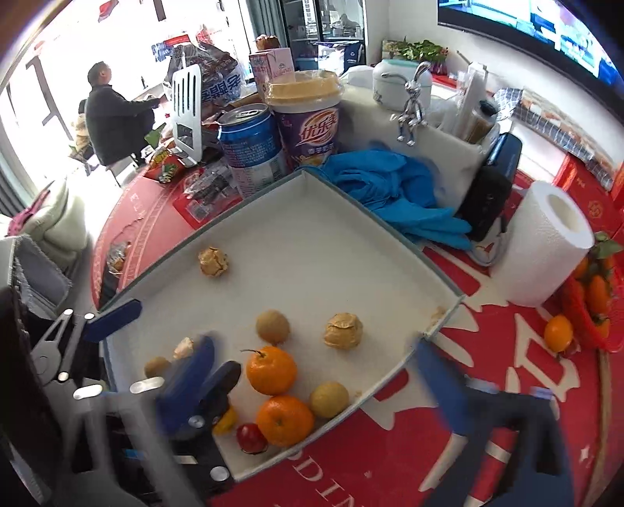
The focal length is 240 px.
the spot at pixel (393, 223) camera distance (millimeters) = 199
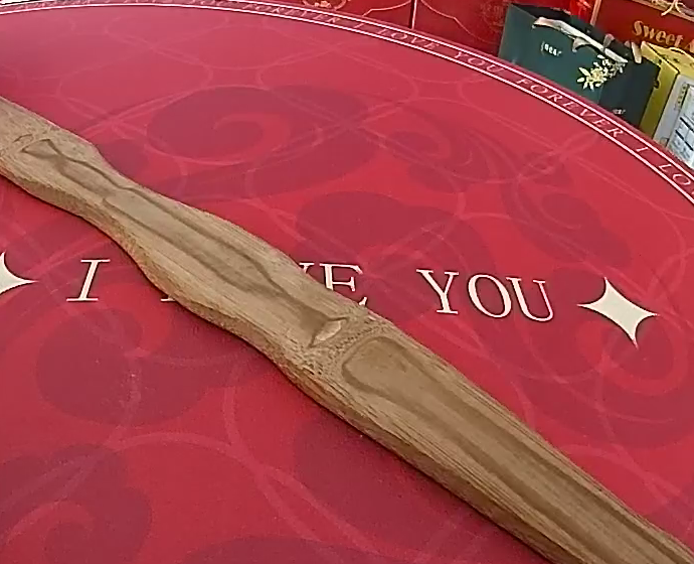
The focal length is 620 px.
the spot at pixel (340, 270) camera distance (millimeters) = 158
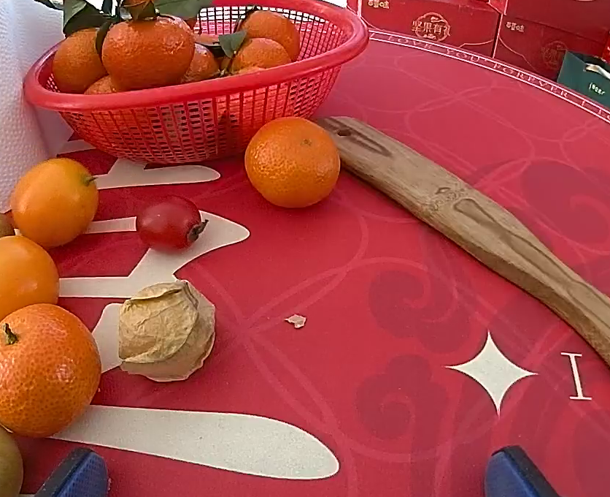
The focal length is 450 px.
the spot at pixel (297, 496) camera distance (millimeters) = 96
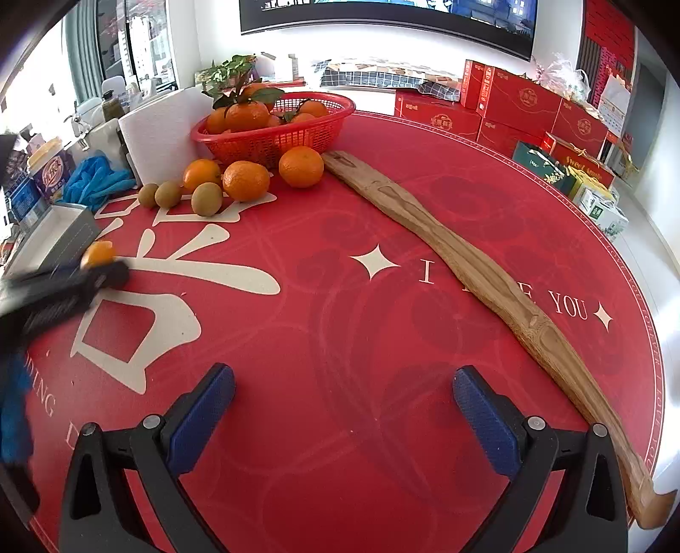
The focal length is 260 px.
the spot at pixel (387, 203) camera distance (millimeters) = 156
